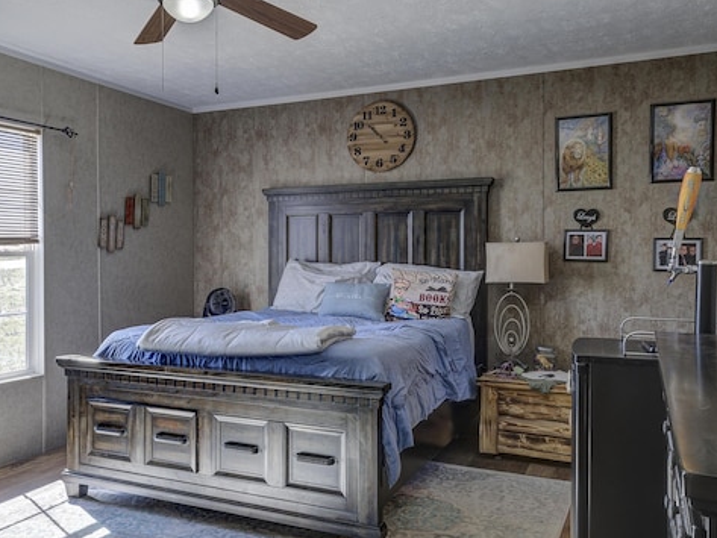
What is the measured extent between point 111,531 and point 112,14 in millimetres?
2608

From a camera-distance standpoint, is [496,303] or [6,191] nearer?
[6,191]

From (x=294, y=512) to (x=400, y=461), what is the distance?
1.84 ft

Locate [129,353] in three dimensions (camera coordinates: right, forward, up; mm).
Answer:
(-1169, 3206, -434)

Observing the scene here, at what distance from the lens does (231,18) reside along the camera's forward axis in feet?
11.3

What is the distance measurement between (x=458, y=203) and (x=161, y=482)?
277 centimetres

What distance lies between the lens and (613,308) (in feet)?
14.4

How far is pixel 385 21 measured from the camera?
11.6 feet

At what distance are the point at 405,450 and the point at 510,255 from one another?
1627 mm

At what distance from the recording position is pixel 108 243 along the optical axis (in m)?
4.54

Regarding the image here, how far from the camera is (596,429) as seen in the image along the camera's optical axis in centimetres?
196

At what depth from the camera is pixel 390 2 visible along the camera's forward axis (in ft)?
10.7

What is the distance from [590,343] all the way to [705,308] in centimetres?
36

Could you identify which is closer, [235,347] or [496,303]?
[235,347]

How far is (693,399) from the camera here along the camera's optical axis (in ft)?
3.04

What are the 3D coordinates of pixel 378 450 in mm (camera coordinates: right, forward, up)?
(82, 2714, -770)

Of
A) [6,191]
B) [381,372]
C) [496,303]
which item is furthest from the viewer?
[496,303]

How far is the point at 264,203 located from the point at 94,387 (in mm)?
2499

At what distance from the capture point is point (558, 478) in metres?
3.73

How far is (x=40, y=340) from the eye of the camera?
13.3ft

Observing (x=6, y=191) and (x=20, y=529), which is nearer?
(x=20, y=529)

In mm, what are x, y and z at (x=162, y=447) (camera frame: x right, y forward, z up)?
(-959, 3088, -878)

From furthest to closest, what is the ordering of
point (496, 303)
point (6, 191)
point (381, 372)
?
point (496, 303) > point (6, 191) > point (381, 372)
